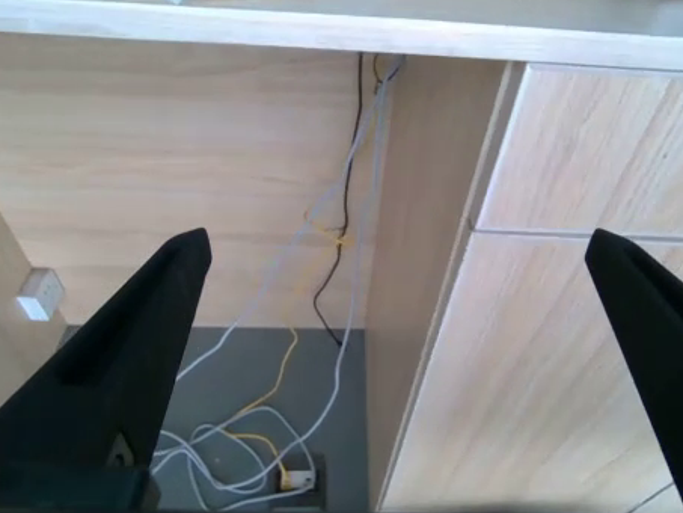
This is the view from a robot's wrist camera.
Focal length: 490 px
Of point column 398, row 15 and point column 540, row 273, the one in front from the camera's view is point column 398, row 15.
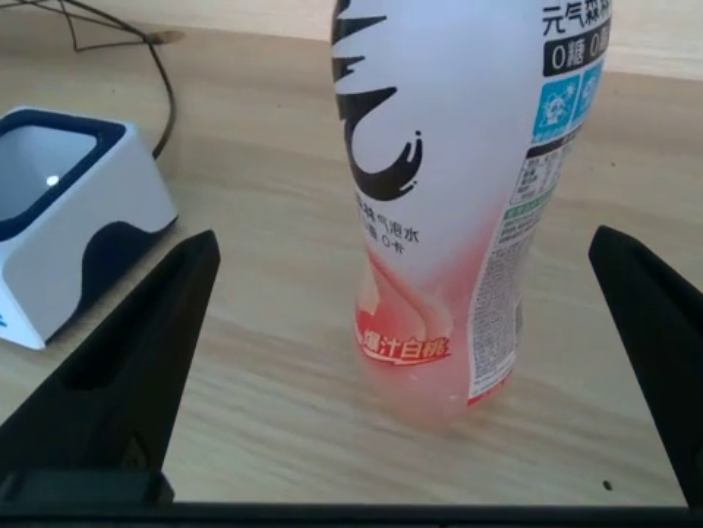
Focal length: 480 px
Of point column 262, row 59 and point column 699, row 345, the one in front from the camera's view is point column 699, row 345.
